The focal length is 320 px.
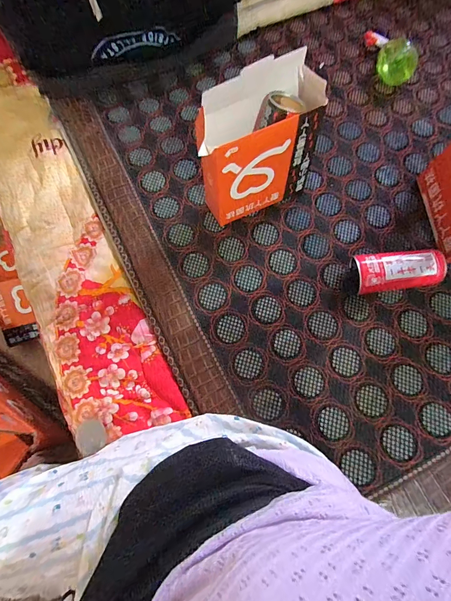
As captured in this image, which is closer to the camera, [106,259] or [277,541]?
[277,541]

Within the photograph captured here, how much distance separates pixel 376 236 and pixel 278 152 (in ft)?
0.900

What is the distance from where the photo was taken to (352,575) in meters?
0.186

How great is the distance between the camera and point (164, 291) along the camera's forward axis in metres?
0.602

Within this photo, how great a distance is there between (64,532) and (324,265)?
0.587 m

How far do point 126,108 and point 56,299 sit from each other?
480 mm

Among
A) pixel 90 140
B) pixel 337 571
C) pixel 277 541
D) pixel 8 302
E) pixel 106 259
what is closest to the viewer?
pixel 337 571

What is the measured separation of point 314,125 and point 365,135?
0.908 feet

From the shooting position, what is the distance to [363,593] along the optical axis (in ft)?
0.578

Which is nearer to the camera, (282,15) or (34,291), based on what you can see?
(34,291)

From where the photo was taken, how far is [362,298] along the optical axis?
0.605m

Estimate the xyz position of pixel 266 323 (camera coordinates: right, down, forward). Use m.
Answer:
(0.076, 0.043, 0.583)

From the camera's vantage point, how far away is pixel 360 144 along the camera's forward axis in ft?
2.330

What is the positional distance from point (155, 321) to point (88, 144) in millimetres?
448

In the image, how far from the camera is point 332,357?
566 mm

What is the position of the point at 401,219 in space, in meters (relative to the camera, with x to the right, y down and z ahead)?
(0.366, -0.169, 0.660)

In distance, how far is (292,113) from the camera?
19.46 inches

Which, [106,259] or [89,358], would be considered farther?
[106,259]

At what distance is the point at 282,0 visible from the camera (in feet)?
2.658

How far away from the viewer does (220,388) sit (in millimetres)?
554

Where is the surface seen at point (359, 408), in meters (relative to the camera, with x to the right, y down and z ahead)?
(0.226, 0.182, 0.536)

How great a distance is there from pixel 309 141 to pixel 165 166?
310 millimetres

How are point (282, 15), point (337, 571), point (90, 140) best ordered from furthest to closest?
point (282, 15), point (90, 140), point (337, 571)
